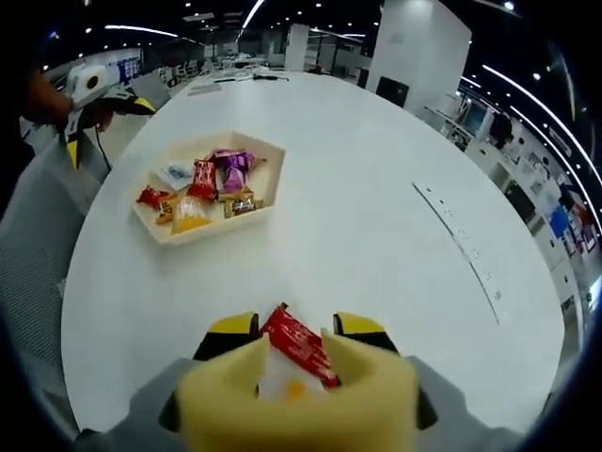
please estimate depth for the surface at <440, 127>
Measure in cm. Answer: 212.6 cm.
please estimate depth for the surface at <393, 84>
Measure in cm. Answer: 183.8 cm.
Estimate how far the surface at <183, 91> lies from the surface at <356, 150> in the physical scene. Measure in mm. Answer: 911 mm.
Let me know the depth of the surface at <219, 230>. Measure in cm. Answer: 18.3 cm.
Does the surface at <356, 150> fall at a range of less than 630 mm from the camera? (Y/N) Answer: Y.
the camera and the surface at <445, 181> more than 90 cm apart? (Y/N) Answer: N.
